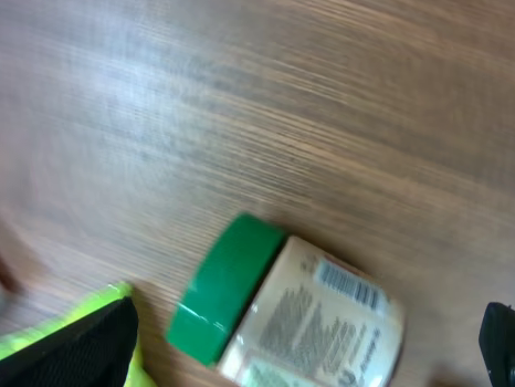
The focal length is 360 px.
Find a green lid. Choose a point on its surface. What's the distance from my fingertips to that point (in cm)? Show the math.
Where the fingertips would meet: pixel (307, 318), depth ≈ 9.5 cm
Green lid: pixel (214, 303), depth ≈ 13.0 cm
Ahead = object depth - fingertip depth = 13.0 - 9.5 = 3.5 cm
Right of the fingertips ≈ -3.4 cm
Down from the fingertips ≈ 0.8 cm
Straight-line distance = √(ahead² + right² + down²) = √(3.5² + (-3.4)² + 0.8²) = 4.9 cm
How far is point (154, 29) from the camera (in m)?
0.19
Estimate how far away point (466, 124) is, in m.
0.19
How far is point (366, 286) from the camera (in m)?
0.15
